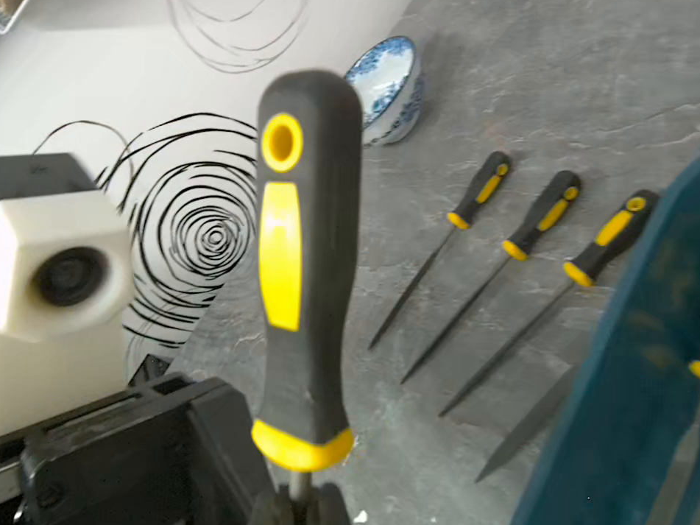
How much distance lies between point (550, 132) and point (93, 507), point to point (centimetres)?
36.5 cm
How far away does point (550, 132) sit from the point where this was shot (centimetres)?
38.4 cm
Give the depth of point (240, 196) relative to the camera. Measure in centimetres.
68.1 cm
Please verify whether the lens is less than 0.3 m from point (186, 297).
No
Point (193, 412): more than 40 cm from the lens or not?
No
